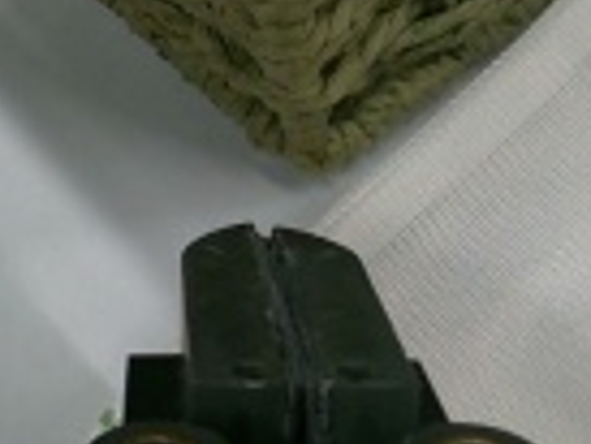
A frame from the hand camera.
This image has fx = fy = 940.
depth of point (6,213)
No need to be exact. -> 15 centimeters
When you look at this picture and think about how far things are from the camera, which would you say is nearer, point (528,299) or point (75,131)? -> point (528,299)
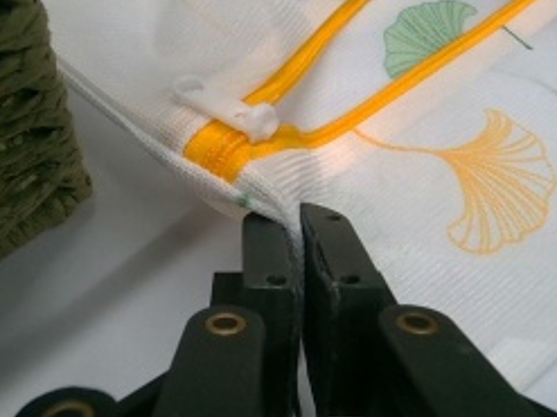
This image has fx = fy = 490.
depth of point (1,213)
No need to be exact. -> 10 centimeters
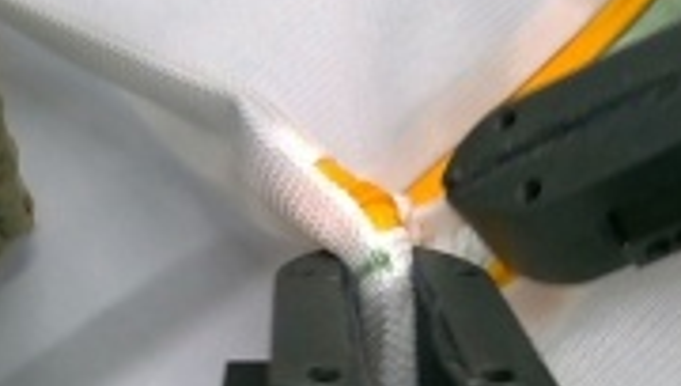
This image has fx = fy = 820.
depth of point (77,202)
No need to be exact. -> 13 centimeters
